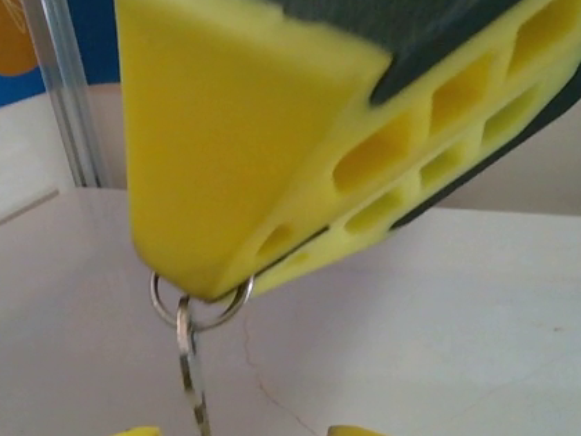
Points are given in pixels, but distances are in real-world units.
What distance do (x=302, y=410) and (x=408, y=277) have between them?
0.166 m

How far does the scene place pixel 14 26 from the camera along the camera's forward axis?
0.675 metres

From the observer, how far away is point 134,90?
6.7 centimetres

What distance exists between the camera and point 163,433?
0.298m

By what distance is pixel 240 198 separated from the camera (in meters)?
0.064

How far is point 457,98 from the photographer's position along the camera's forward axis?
0.227 ft

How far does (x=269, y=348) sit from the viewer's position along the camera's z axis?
1.201ft

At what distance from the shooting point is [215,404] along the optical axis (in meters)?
0.318

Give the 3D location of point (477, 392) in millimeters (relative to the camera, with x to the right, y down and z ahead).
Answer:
(105, 99, 312)

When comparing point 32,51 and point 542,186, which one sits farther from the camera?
point 32,51

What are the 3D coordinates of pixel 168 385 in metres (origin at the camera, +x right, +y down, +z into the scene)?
(-0.078, 0.107, 0.337)

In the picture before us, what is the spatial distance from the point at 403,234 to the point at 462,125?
44.3 centimetres

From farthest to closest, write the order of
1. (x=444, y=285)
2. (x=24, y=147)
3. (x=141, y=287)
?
(x=24, y=147) > (x=141, y=287) > (x=444, y=285)

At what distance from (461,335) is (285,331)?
11.6cm

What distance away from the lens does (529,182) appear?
581mm

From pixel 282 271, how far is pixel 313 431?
239mm

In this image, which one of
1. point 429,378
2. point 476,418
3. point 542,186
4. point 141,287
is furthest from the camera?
point 542,186

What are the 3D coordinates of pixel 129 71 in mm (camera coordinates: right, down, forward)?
(-20, -18, 67)

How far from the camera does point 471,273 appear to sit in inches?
17.03

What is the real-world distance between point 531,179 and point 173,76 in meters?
0.576

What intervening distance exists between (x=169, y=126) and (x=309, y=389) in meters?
0.284

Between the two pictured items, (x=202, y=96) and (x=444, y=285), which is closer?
(x=202, y=96)
